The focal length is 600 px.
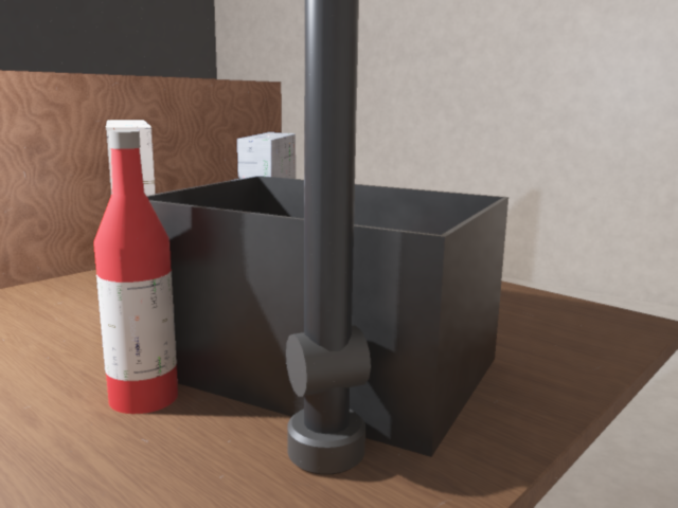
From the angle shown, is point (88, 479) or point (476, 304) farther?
point (476, 304)

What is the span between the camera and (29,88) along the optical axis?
105.9 centimetres

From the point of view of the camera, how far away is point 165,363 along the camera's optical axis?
2.169ft

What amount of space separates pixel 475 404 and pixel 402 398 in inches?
5.57

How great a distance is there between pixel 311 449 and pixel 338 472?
0.112ft

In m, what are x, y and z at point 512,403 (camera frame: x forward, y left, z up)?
(0.690, -0.199, -0.172)

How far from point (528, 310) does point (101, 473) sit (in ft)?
2.301

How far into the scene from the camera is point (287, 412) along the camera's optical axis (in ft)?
2.152

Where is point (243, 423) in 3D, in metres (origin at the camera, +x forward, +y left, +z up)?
(0.639, 0.102, -0.181)

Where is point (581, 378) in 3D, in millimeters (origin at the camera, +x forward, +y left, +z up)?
(756, -304, -156)

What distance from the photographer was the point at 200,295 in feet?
2.223

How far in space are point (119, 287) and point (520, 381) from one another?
1.589ft

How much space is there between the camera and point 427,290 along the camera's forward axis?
54.8cm

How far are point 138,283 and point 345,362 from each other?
9.37 inches

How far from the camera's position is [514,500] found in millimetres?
524

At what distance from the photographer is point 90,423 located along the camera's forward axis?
2.082 feet

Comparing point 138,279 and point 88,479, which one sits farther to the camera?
point 138,279

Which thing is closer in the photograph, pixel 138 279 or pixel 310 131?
pixel 310 131

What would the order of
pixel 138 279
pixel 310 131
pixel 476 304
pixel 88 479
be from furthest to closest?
pixel 476 304, pixel 138 279, pixel 88 479, pixel 310 131

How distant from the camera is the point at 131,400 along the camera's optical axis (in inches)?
25.63

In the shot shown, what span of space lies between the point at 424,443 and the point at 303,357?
15.8cm

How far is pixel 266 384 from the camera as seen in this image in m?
0.661

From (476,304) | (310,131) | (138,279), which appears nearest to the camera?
(310,131)
